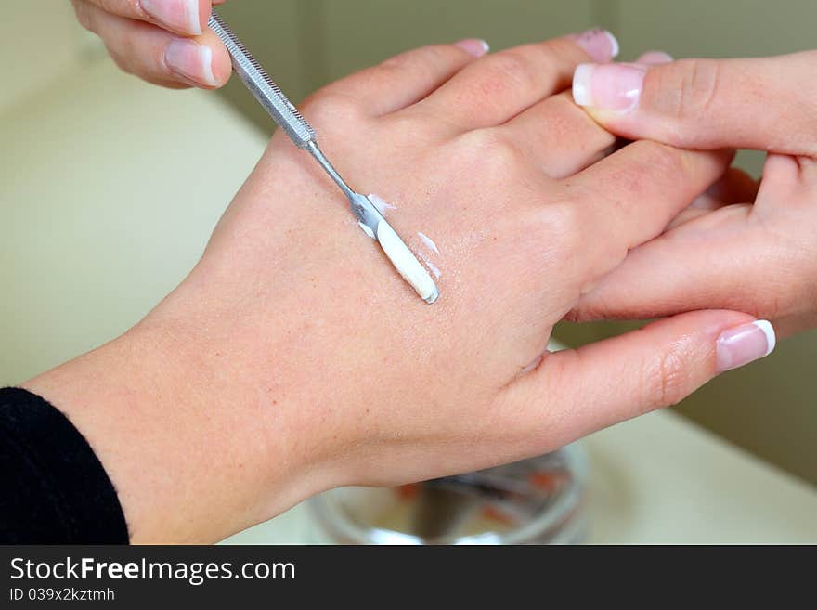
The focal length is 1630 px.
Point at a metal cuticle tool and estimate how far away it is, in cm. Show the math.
Position in the image: (309, 144)
Opposite edges: (212, 13), (434, 300)
Span in the image = √((434 - 212)² + (300 - 13)²) = 363 px
Actual span ≈ 8.2 cm
Depth = focal length · actual span / span in the image = 1630 · 8.2 / 363 = 36.8 cm
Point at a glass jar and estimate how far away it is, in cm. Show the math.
Position in the image: (464, 508)
Opposite edges: (314, 523), (583, 495)
Span in the image = √((583 - 314)² + (523 - 495)²) = 270 px
Actual span ≈ 7.3 cm
Depth = focal length · actual span / span in the image = 1630 · 7.3 / 270 = 44.1 cm
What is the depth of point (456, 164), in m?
0.38
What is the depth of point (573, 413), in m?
0.37
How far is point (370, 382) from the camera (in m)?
0.35
